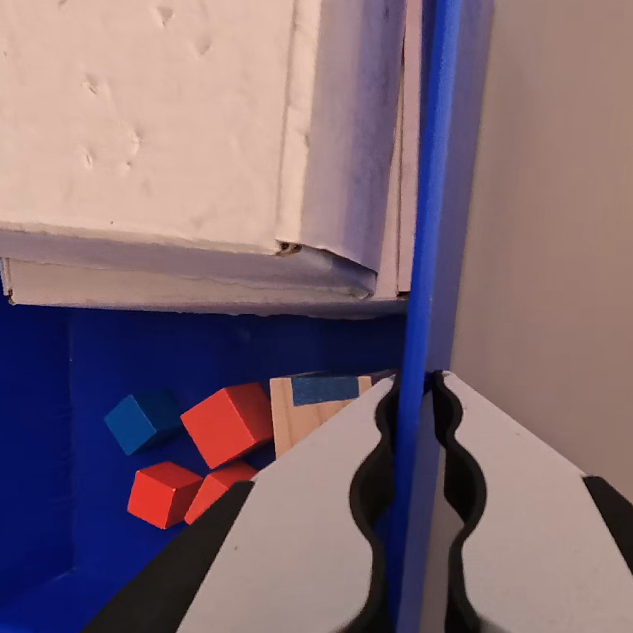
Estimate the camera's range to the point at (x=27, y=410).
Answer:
about 26.5 cm
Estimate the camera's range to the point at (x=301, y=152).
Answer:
about 11.3 cm
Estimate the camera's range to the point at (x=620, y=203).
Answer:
about 18.3 cm
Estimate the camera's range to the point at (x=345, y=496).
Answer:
about 8.8 cm
